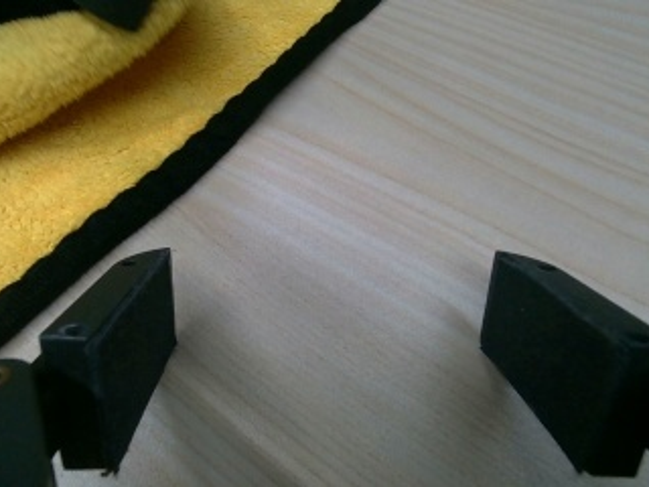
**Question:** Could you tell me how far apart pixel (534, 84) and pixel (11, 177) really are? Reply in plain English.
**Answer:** approx 0.169 m

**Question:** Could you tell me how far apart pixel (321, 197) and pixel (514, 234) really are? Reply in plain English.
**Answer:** approx 0.054 m

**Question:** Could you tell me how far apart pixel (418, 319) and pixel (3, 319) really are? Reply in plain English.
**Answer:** approx 0.101 m

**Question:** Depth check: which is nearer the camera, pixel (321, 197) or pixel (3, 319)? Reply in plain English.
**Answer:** Pixel (3, 319).

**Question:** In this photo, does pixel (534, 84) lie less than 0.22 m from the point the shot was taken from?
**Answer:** Yes

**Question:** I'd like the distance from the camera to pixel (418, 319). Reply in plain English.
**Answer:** The camera is 0.111 m from pixel (418, 319).

